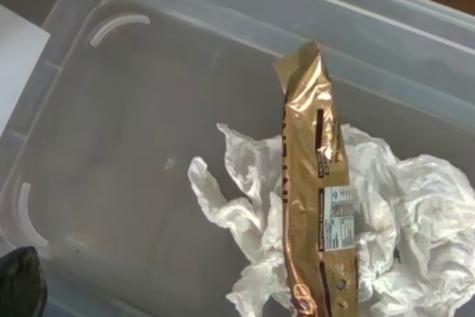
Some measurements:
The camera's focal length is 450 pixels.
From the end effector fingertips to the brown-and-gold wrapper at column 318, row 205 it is 4.7 inches.
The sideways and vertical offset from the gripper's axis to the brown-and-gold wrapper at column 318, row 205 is 1.0 inches right and 2.4 inches down.
